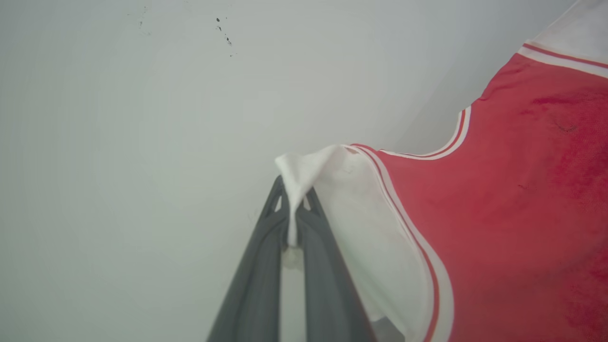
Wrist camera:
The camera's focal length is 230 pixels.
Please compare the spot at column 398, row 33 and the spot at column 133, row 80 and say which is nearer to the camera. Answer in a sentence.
It looks like the spot at column 133, row 80 is nearer.
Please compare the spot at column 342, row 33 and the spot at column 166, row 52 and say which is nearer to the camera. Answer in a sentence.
It looks like the spot at column 166, row 52 is nearer.
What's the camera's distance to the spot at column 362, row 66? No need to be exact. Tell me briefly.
Somewhere near 365 mm.
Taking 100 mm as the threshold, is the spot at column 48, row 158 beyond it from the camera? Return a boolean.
True
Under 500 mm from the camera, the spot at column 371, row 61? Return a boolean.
True
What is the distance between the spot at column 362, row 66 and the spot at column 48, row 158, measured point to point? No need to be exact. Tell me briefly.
Approximately 450 mm.
